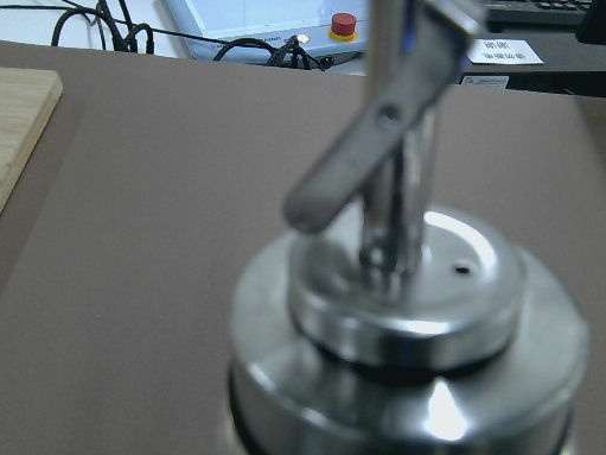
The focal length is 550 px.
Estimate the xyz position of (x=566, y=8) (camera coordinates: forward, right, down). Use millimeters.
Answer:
(744, 359, -298)

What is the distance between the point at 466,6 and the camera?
0.109m

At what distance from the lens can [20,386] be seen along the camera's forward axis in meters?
0.249

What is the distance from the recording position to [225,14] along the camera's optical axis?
0.657 metres

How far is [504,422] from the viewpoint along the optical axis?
0.121 meters

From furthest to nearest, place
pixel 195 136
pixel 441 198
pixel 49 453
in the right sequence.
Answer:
pixel 195 136
pixel 441 198
pixel 49 453

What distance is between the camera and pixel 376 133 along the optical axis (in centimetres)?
11.8

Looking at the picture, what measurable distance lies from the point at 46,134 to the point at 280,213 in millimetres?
166

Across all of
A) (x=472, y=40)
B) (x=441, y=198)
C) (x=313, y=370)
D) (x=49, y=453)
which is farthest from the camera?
(x=441, y=198)

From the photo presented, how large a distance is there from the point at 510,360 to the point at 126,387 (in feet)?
0.598

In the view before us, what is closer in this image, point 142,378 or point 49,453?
point 49,453

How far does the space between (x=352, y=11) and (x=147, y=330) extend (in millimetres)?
545

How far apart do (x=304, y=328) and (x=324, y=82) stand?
13.14 inches

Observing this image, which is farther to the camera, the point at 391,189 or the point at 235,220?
the point at 235,220

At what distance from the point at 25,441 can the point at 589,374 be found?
0.267 meters

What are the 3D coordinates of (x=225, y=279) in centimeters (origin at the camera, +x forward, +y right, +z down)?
(29.8, -4.2, 2.8)

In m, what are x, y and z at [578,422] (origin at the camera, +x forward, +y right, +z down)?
(0.255, 0.132, 0.093)

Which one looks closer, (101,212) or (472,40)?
(472,40)

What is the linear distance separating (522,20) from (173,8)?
452 millimetres

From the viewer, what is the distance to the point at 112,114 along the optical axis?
389mm

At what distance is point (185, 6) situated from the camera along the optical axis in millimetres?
664

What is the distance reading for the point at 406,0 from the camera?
0.111m

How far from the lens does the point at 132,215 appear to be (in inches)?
12.81
